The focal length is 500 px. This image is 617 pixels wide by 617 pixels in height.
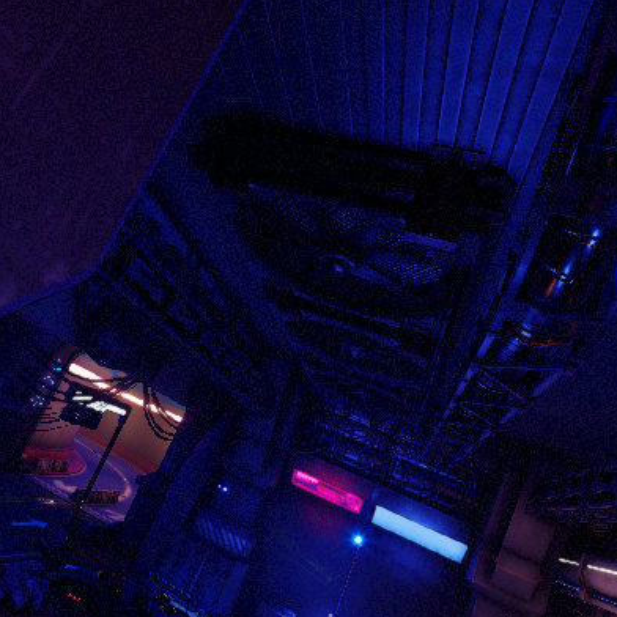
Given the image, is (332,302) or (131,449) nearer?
(332,302)

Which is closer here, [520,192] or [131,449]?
[520,192]

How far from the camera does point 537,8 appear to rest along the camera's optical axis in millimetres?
5477

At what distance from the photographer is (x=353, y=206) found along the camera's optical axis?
799 cm

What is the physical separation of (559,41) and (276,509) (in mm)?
27265

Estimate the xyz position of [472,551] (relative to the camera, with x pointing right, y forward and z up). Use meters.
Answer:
(7.60, 25.35, -11.51)

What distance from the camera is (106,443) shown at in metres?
72.6

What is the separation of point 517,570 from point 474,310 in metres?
15.7

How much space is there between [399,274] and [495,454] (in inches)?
685

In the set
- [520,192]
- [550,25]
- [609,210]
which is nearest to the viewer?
[609,210]

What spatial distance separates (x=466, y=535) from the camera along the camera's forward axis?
26067 millimetres

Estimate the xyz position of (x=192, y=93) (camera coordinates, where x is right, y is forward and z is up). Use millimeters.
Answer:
(-936, 3888, 1715)

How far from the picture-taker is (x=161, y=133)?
12.0 feet

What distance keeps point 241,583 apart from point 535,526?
44.0ft

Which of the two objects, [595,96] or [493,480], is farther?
[493,480]

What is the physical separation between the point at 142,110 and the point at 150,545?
26.3m

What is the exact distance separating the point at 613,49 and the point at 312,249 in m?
6.64

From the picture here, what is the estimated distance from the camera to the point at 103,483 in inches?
1764

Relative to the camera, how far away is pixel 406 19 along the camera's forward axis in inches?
238

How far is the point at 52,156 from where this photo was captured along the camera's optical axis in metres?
2.77

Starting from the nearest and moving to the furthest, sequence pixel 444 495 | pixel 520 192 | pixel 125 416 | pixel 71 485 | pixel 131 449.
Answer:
pixel 520 192, pixel 125 416, pixel 444 495, pixel 71 485, pixel 131 449

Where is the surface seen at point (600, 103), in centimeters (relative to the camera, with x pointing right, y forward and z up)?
(272, 509, 196)

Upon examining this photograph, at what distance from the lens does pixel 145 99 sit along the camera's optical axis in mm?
3384
